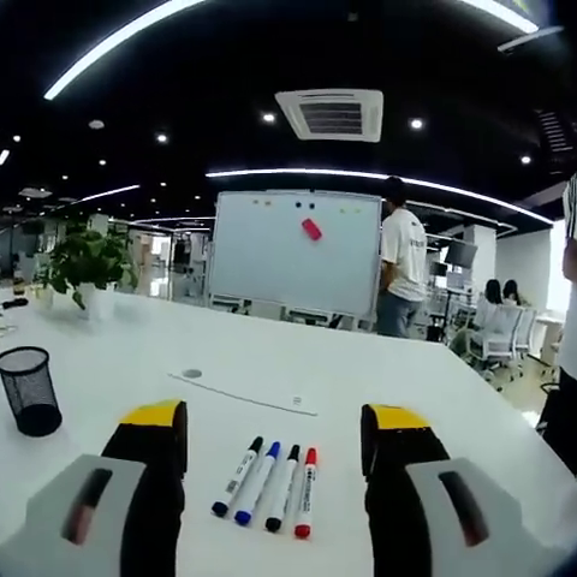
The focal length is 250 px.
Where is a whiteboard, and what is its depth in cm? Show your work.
Pixel: (265, 259)
Edge pixels: (289, 304), (303, 189)
Apparent size = √((303 − 289)² + (304 − 189)²) = 116 px
Actual size ≈ 60.9 cm
Depth = focal length × actual size / apparent size = 250 × 60.9 / 116 = 131.2 cm
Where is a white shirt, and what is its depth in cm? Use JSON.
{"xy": [404, 237], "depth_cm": 158.5}
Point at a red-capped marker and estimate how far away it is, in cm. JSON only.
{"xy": [310, 477], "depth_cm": 22.3}
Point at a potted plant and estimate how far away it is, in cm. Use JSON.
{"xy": [91, 259], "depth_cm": 63.2}
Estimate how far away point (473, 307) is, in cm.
285.5
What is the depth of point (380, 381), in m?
0.51
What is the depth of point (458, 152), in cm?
225.6
